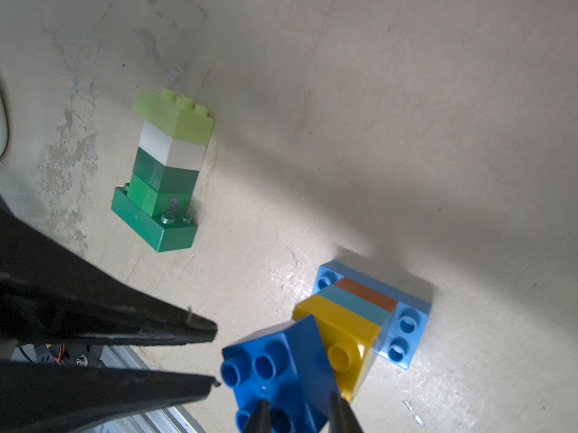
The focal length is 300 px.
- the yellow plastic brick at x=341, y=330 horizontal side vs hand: right
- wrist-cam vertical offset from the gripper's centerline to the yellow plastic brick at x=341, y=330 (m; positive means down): -0.014
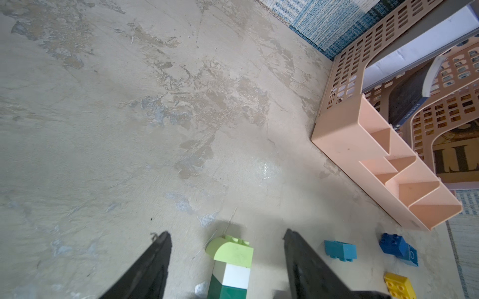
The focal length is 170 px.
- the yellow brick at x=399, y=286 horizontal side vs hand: right
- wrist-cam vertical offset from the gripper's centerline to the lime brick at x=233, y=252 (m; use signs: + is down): 0.095
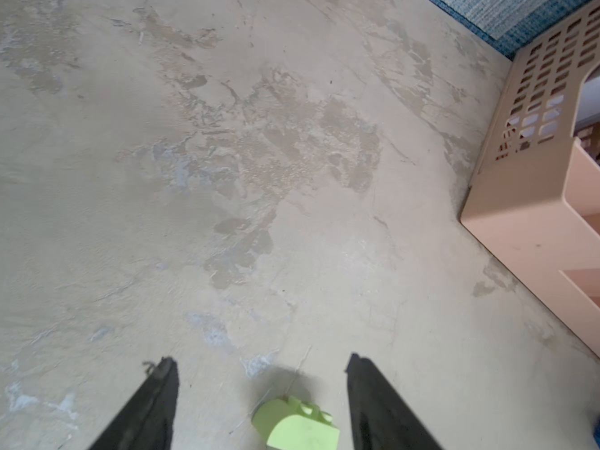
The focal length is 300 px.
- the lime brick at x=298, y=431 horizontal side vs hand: right
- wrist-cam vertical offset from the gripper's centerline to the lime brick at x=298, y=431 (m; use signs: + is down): 0.112
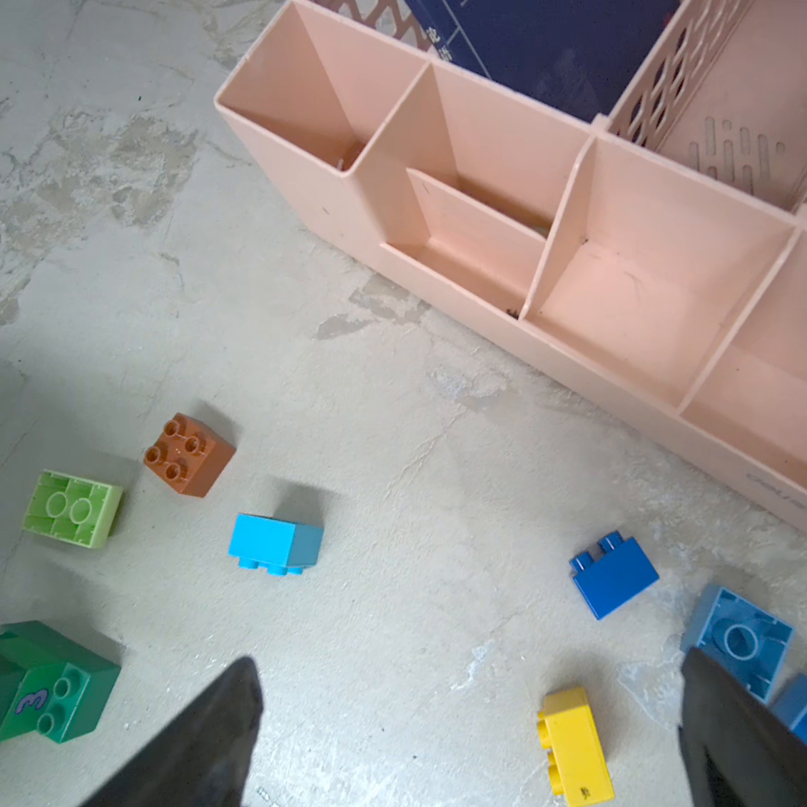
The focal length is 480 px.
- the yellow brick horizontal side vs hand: right
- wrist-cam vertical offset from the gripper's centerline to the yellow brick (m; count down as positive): 0.105
